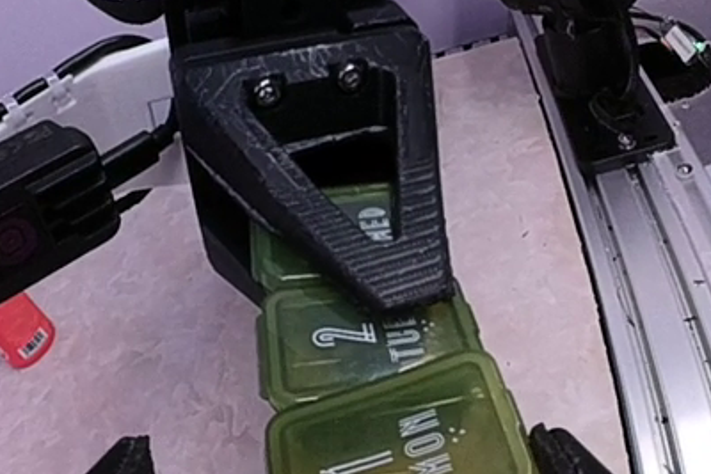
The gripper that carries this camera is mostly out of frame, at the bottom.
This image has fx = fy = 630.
What direction, left or right, puts the gripper in line with the red bottle at (x=18, y=331)? Tell me briefly.
Pretty sure it's left.
Distance the end effector must still advance to draw level with the red bottle at (x=18, y=331)? Tell me briefly.
I'd say 27.3 centimetres.
